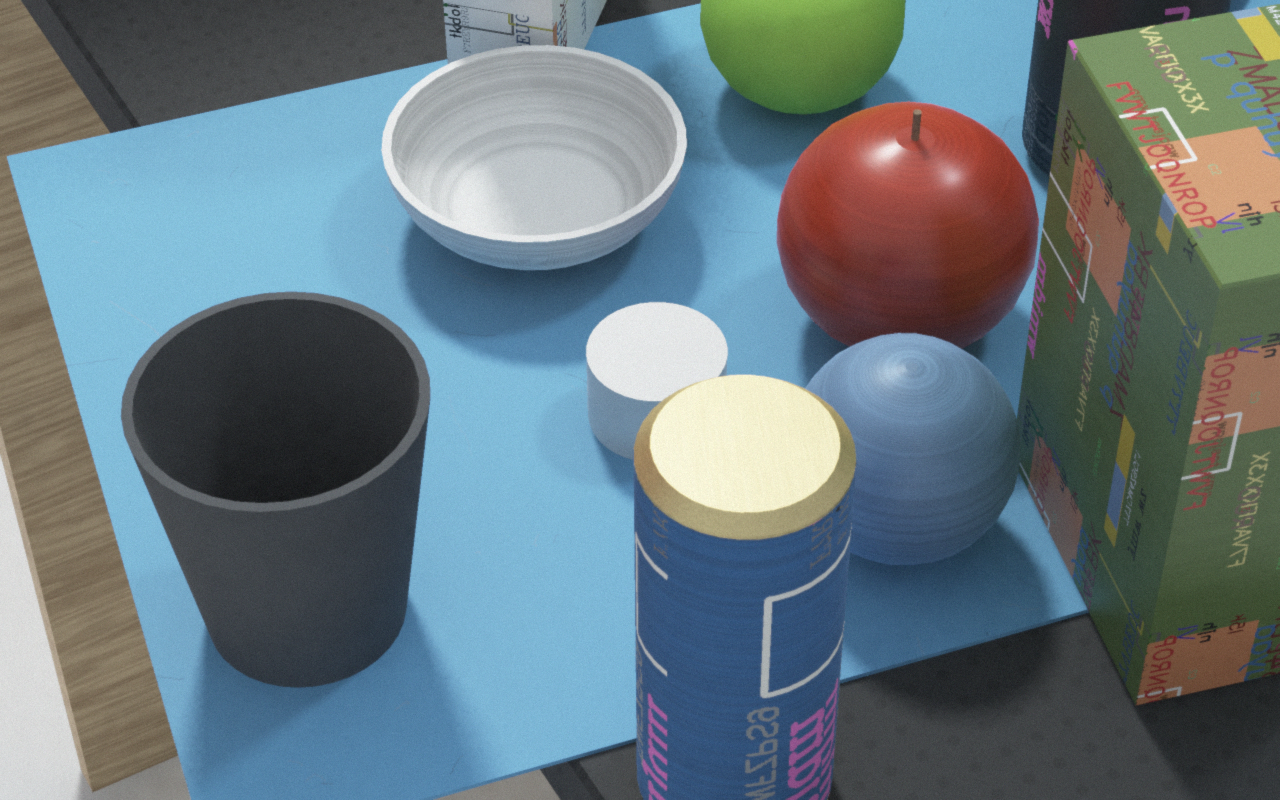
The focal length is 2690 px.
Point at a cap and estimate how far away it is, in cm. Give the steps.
Location: (646, 365)
Edges: (588, 416), (702, 314)
Size in the image = √((702 - 588)² + (416 - 314)²) = 153 px
True size ≈ 4.7 cm
Distance = focal length · true size / size in the image = 2690 · 4.7 / 153 = 82.6 cm
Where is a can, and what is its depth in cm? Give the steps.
Location: (740, 590)
Edges: (635, 587), (846, 587)
Size in the image = 846 - 635 = 211 px
True size ≈ 5.2 cm
Distance = focal length · true size / size in the image = 2690 · 5.2 / 211 = 66.3 cm
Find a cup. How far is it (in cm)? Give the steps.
Location: (285, 438)
Edges: (232, 300), (383, 653)
Size in the image = √((383 - 232)² + (653 - 300)²) = 384 px
True size ≈ 10.8 cm
Distance = focal length · true size / size in the image = 2690 · 10.8 / 384 = 75.7 cm
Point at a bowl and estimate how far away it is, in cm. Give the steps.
Location: (534, 155)
Edges: (383, 157), (683, 157)
Size in the image = 683 - 383 = 300 px
True size ≈ 9.7 cm
Distance = focal length · true size / size in the image = 2690 · 9.7 / 300 = 87.0 cm
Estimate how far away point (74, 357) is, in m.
0.850
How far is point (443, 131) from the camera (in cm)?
90.2
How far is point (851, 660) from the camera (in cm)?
76.2
